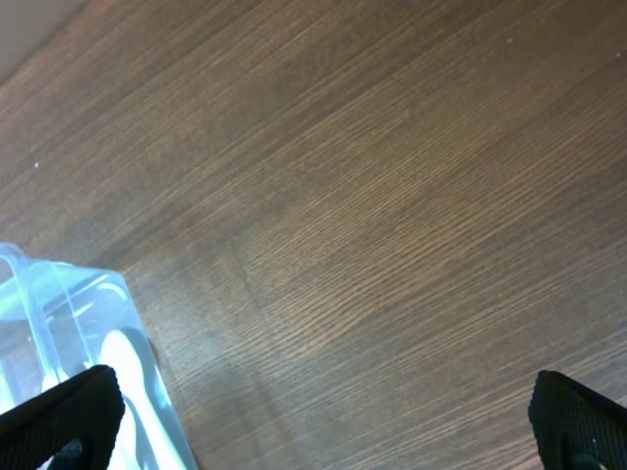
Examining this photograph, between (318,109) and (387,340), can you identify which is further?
(318,109)

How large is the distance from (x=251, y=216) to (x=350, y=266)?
0.09 meters

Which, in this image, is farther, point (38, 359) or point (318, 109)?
point (38, 359)

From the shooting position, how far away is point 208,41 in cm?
35.7

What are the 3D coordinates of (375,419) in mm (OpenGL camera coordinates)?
(41, -121, -277)

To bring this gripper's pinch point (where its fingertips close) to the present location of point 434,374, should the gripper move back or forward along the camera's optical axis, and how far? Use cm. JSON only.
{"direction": "forward", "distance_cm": 17.4}

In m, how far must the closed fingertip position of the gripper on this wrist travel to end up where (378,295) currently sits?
0.20

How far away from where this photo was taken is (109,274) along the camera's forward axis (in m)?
0.35

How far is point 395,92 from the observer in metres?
0.30

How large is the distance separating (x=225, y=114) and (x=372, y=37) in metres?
0.13

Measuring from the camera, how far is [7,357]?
0.38m

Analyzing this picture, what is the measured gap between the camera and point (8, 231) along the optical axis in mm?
400

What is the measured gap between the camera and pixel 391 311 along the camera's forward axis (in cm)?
28.2

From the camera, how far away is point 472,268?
0.885 feet

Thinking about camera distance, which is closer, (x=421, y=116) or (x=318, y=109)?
(x=421, y=116)

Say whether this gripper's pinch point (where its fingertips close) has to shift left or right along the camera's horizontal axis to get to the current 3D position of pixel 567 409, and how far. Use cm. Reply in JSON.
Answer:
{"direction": "right", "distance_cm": 4.6}

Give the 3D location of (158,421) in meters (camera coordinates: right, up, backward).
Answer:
(-0.115, -0.138, -0.317)

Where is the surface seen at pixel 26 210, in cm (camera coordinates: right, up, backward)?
(-26.4, 2.2, -39.6)

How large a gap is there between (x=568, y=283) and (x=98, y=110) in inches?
15.70

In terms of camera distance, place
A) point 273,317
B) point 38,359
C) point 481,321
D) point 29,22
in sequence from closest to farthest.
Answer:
point 481,321
point 273,317
point 38,359
point 29,22

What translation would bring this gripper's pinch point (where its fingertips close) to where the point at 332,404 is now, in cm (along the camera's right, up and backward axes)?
(1.1, -8.0, -19.2)

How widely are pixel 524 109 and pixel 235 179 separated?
8.30 inches

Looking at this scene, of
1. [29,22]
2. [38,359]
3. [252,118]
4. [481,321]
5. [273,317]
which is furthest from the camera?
[29,22]

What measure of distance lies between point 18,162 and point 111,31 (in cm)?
15.2

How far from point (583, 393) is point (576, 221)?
0.698 ft

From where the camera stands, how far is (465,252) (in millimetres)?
272

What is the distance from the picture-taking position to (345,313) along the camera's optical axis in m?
0.29
